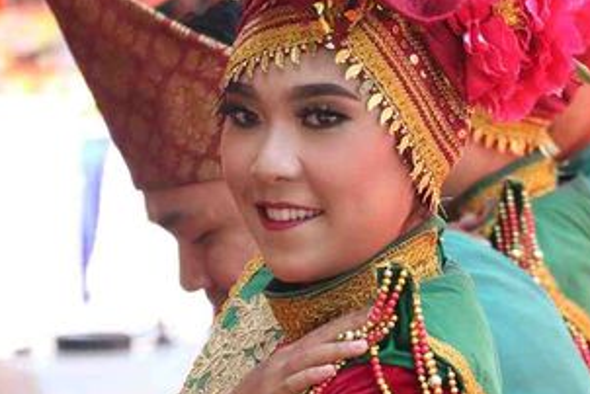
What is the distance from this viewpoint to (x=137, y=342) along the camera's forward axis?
4.67 m

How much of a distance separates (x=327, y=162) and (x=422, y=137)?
11 cm

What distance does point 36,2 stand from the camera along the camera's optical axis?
295 inches

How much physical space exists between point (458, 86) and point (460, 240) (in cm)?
34

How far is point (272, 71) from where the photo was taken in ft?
6.21

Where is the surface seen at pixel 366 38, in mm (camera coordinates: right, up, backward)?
(65, 145, -1887)

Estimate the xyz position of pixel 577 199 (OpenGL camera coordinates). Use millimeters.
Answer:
(369, -4, -2692)

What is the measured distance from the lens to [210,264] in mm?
2689

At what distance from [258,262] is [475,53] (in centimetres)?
42

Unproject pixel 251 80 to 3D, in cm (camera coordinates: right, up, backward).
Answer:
(-4, 11, -191)

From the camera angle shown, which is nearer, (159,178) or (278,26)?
(278,26)

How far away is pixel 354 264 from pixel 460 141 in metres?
0.18

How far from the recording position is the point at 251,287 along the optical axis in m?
2.19

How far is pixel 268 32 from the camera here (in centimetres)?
192

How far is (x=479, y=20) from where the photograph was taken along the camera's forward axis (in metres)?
1.92

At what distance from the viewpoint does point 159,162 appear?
2.66m

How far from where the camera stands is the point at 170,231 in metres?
2.71

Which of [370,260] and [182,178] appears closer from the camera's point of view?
[370,260]

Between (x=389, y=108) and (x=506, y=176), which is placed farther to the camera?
(x=506, y=176)

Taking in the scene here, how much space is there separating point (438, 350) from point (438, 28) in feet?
1.00

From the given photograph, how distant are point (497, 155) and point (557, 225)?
0.13 meters
